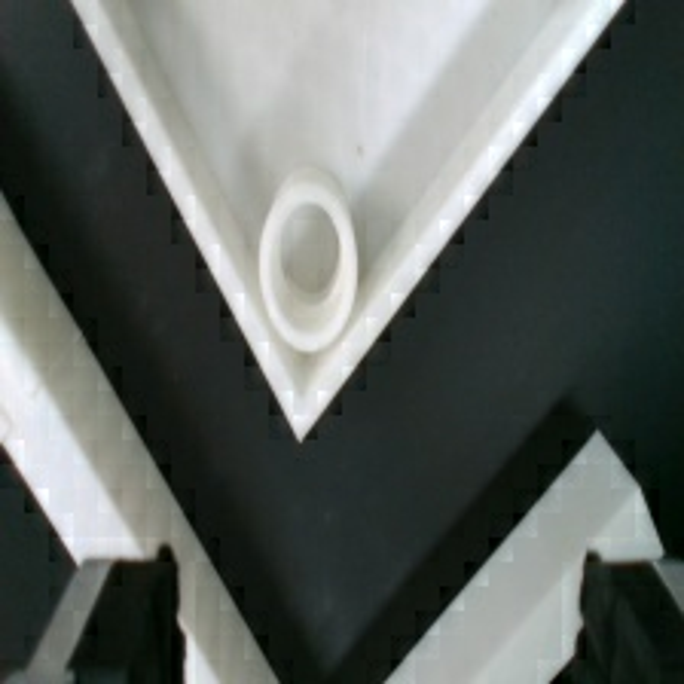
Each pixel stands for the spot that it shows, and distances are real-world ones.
point-to-point distance point (7, 422)–point (148, 129) = 7.6 centimeters.
point (395, 221) z distance from camera = 18.2 centimeters.
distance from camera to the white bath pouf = Not in the image.
round socket pixel = (309, 258)
